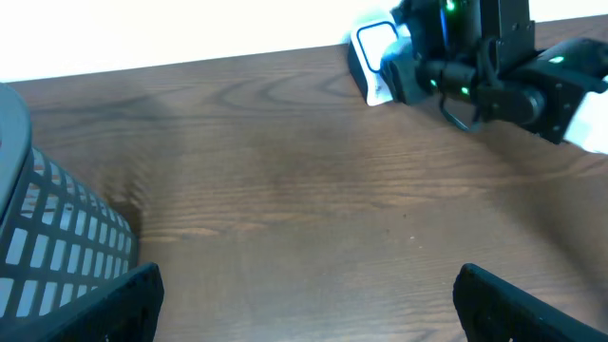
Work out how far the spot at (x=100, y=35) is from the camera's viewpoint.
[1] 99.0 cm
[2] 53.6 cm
2
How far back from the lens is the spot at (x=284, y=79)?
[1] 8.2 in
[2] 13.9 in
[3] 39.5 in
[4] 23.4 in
4
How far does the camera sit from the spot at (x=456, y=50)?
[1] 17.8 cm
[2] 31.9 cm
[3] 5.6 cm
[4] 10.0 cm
2
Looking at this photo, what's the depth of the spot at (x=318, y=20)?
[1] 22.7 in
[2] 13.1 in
1
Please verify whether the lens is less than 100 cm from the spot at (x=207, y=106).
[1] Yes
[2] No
1
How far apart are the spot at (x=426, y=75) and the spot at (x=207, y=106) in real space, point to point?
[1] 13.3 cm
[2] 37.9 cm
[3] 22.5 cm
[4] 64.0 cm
2
